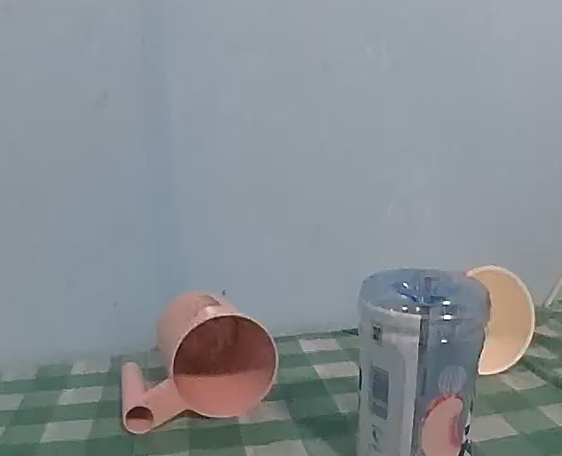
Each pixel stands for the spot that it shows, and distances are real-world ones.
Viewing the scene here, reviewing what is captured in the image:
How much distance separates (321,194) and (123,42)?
0.232m

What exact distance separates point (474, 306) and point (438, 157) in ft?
1.025

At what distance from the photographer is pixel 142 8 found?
44.2 centimetres

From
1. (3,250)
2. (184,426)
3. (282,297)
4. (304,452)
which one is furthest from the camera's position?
(282,297)

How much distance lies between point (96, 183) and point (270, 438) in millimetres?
275

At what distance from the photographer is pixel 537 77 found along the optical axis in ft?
1.779

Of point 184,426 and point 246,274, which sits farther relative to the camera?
point 246,274

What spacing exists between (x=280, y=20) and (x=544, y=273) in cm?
40.7

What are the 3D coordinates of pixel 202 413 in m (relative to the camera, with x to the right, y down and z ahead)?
(-0.053, 0.122, 0.334)

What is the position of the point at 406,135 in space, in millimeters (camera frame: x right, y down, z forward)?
(123, -96, 515)

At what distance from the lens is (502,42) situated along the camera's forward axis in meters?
0.526

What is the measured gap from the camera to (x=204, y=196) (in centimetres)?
47.7

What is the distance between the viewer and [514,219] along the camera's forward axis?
557 mm

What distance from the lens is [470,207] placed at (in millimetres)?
542

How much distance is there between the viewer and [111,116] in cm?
44.9

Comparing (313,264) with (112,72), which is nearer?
(112,72)

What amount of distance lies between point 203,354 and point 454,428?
0.703 ft

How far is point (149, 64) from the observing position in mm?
451

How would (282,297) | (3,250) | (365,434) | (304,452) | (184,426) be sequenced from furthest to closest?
(282,297) → (3,250) → (184,426) → (304,452) → (365,434)

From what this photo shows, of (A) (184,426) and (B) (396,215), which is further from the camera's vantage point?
(B) (396,215)

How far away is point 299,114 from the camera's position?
488 mm

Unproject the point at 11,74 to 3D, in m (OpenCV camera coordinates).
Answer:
(-0.236, -0.152, 0.423)

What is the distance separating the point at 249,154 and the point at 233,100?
0.053 m
